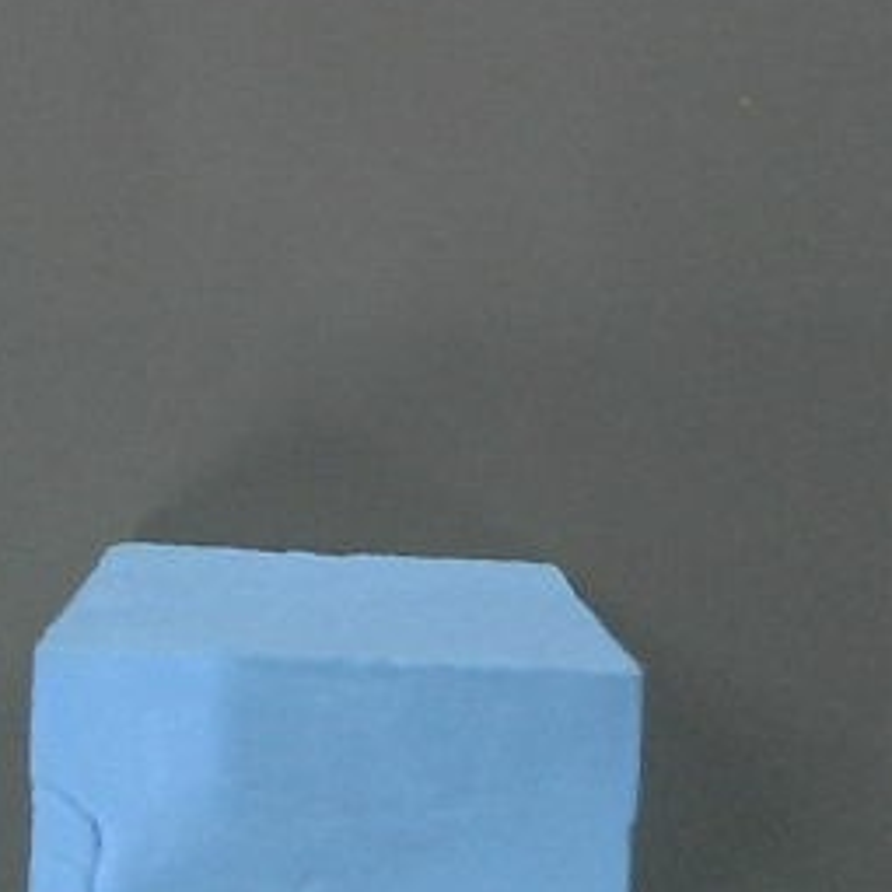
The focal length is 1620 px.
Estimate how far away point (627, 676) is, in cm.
15.8
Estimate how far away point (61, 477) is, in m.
0.223
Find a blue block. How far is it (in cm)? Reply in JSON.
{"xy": [337, 781], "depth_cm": 15.7}
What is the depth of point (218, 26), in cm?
22.6
